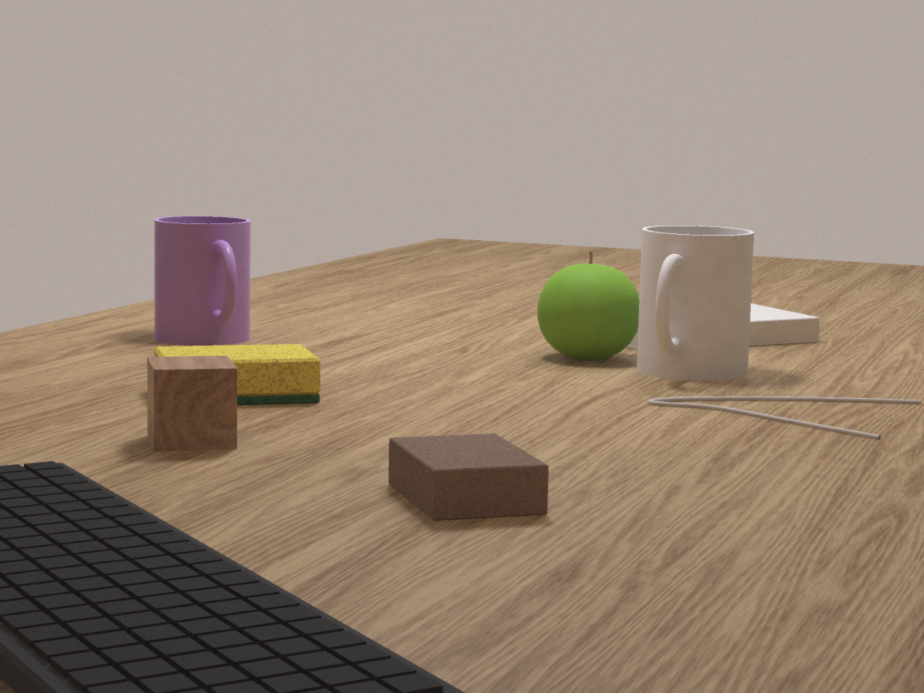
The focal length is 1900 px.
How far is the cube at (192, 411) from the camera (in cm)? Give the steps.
Physical span ≈ 5.9 cm
Endpoints: (192, 356), (192, 450)
Span in the image = 450 − 356 = 94 px
Depth = focal length × physical span / span in the image = 1900 × 5.9 / 94 = 119.3 cm
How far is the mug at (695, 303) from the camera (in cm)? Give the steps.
Physical span ≈ 8.4 cm
Endpoints: (639, 301), (750, 305)
Span in the image = √((750 − 639)² + (305 − 301)²) = 111 px
Depth = focal length × physical span / span in the image = 1900 × 8.4 / 111 = 143.8 cm
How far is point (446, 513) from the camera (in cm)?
97.6
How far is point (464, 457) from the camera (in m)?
1.002
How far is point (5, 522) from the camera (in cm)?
88.3
